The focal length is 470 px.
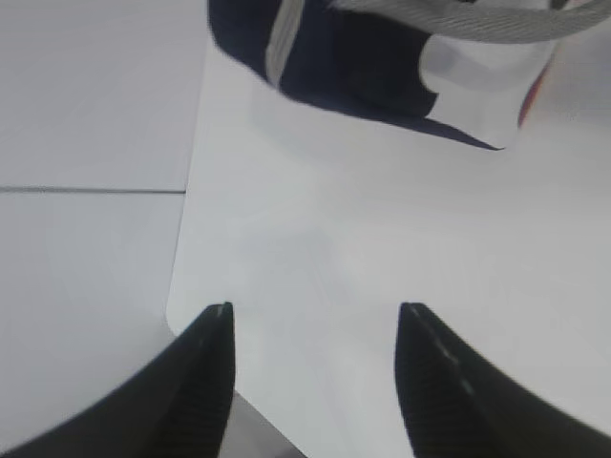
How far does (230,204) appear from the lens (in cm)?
64.2

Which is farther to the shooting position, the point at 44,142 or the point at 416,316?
the point at 44,142

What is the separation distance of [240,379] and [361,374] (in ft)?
0.686

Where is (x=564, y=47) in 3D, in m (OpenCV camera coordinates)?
(0.185, -0.122, 0.342)

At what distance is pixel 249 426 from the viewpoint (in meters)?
0.594

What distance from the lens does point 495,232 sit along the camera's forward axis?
37.6cm

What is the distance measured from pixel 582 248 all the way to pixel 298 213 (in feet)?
0.970

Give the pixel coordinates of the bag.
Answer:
(363, 67)

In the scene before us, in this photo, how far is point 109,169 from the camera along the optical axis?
0.677 metres

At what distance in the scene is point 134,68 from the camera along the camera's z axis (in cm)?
65.6

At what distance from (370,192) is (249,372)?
29.3cm

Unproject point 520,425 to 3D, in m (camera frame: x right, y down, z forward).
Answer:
(0.030, 0.030, 0.068)

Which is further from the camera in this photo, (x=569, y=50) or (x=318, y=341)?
(x=318, y=341)

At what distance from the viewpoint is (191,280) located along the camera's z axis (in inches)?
27.94

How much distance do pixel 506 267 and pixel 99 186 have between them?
1.821 ft

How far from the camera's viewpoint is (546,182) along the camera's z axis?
0.350m

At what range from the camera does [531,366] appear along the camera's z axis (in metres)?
0.355

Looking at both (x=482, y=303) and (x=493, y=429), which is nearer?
(x=493, y=429)
